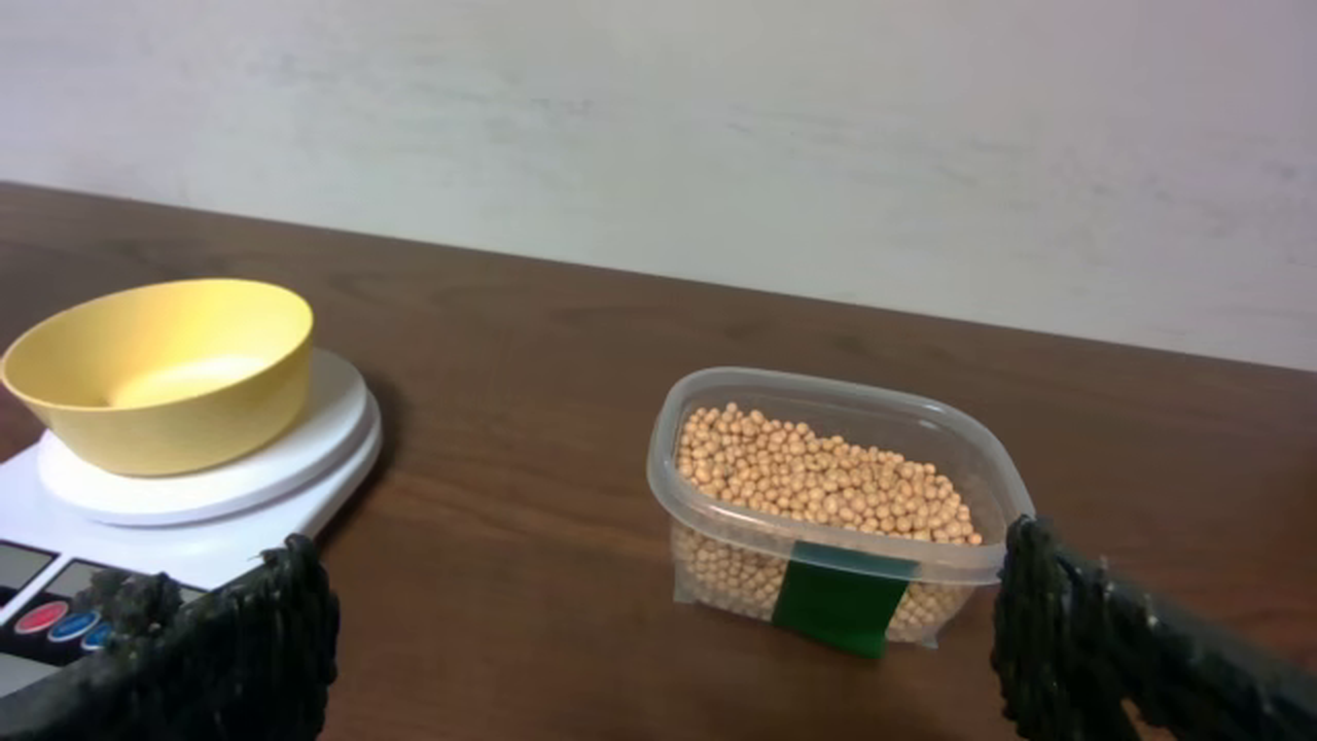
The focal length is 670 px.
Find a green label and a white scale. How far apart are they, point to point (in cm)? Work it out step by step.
Green label: at (838, 604), depth ≈ 26.9 cm
White scale: at (190, 525), depth ≈ 28.4 cm
Gap in the image plane ≈ 27.5 cm
Depth gap = 28.4 - 26.9 = 1.5 cm
Distance = sqrt(gap in the image plane^2 + depth gap^2) = sqrt(27.5^2 + 1.5^2) = 27.5 cm
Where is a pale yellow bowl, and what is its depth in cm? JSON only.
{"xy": [161, 373], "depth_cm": 33.8}
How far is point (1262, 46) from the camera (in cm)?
46.0
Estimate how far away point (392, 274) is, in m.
0.58
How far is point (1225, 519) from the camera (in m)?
0.38
